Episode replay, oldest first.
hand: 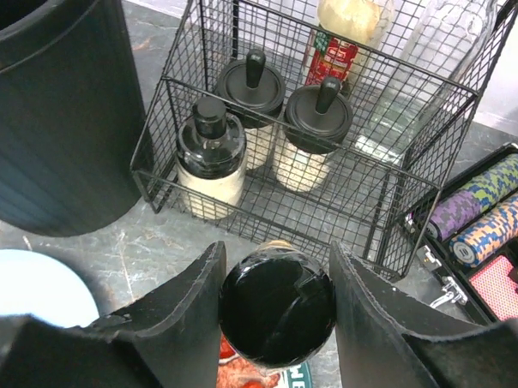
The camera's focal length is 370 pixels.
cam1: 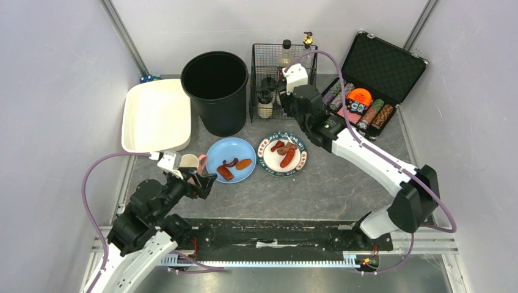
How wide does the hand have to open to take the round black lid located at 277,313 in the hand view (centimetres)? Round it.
Roughly 4 cm
